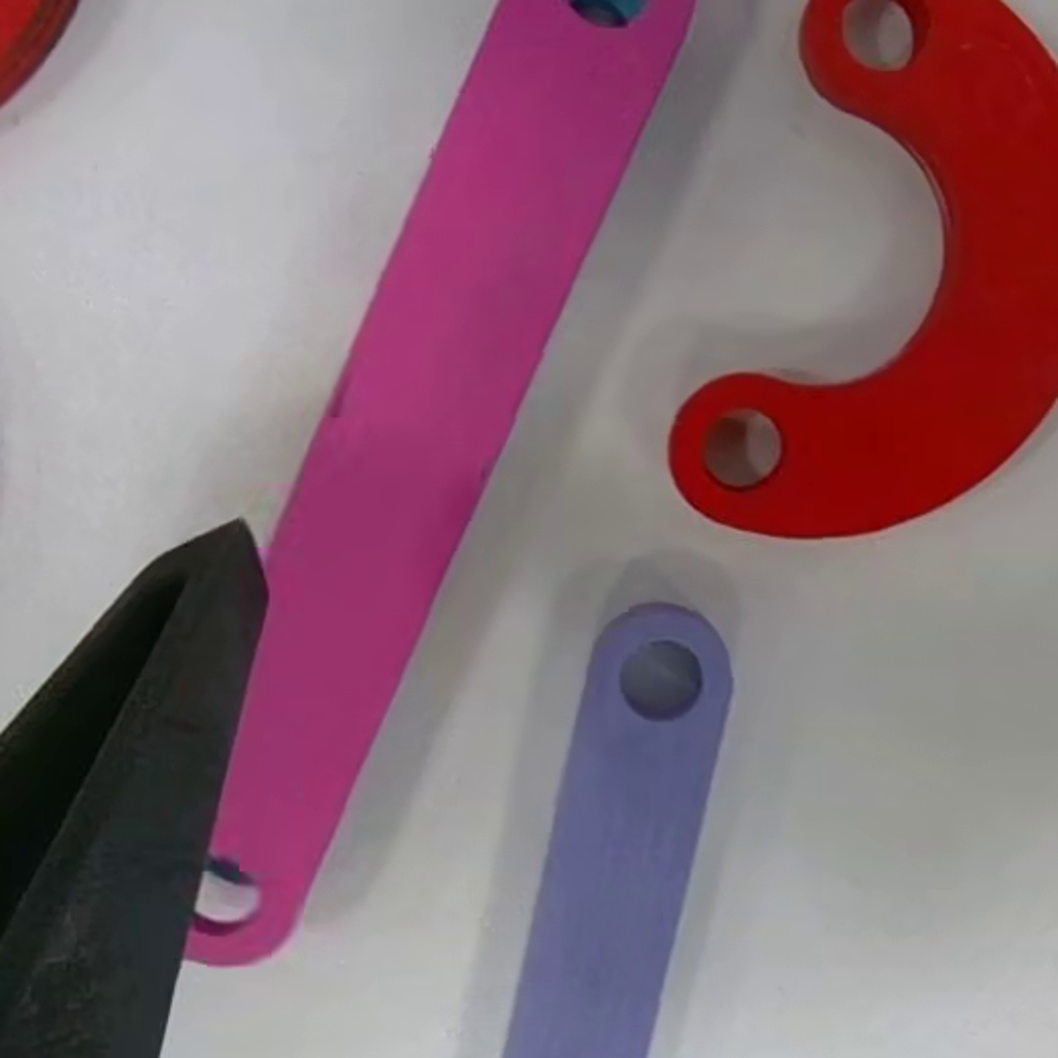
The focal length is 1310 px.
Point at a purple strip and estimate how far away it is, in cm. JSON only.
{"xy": [607, 923], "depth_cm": 16.5}
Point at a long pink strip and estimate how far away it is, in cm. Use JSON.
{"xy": [440, 408], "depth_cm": 14.7}
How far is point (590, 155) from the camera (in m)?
0.14
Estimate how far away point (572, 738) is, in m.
0.16
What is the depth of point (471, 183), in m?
0.14
